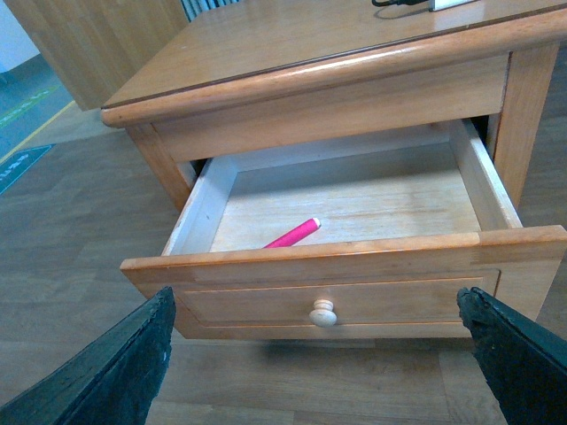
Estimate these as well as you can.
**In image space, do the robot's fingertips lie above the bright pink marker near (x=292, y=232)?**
No.

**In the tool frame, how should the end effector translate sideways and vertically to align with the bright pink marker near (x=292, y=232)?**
The in-plane displacement from the gripper axis to the bright pink marker near (x=292, y=232) amounts to 0.2 cm to the right and 17.2 cm down.

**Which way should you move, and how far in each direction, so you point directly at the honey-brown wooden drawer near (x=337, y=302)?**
In its own frame, the gripper should go toward the honey-brown wooden drawer near (x=337, y=302) by 4.0 cm to the right and 16.2 cm down.

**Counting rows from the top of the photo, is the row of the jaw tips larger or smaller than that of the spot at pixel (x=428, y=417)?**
The row number is smaller for the jaw tips.

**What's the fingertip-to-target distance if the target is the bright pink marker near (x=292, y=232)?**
Measured at the fingertips, my distance to the bright pink marker near (x=292, y=232) is 34.8 cm.

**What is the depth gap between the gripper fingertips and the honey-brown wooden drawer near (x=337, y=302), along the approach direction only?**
The remaining forward travel before the fingers are even with the honey-brown wooden drawer near (x=337, y=302) is 16.7 cm.

